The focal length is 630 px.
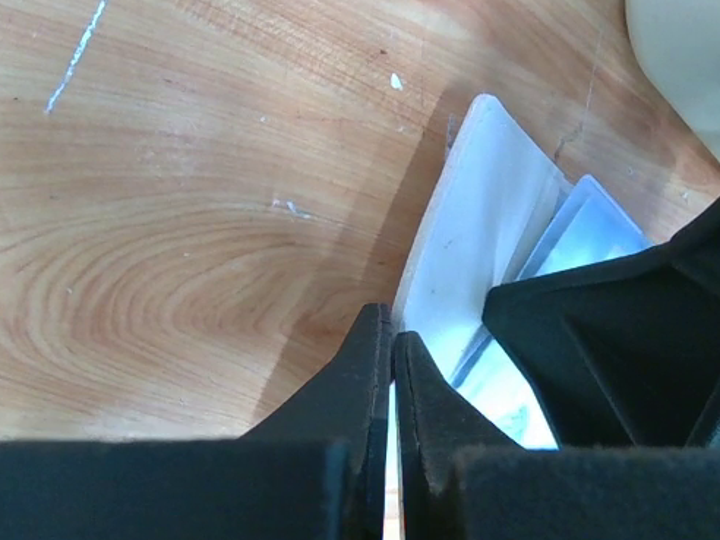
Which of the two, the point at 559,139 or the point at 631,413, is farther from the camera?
the point at 559,139

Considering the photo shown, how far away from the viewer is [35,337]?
0.424 feet

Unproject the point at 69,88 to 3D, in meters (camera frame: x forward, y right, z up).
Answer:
(0.119, -0.053, 0.033)

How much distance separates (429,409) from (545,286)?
0.203 feet

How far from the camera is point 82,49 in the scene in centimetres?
11.8

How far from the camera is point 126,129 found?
0.13 m

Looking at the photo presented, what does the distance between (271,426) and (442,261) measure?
3.13 inches

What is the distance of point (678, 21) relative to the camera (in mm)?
166

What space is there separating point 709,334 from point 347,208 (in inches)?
3.38

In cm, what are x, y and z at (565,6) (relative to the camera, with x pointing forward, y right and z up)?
(17.5, 5.9, 7.5)

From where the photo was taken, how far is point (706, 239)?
0.10 m

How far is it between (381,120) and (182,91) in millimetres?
49

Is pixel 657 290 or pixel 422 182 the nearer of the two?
pixel 657 290

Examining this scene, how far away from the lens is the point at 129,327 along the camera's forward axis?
5.45 inches

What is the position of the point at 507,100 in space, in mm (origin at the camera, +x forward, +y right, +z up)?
(174, 41, 48)

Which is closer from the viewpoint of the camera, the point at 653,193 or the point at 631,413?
the point at 631,413

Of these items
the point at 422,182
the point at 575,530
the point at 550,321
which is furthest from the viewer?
the point at 422,182

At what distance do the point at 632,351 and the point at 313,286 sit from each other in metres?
0.08

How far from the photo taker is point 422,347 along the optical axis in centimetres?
12.7

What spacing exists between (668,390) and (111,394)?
0.12 metres

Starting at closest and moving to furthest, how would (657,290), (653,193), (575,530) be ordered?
(575,530)
(657,290)
(653,193)

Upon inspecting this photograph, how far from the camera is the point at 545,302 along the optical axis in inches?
5.71

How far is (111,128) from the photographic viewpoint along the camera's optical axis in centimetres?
12.5
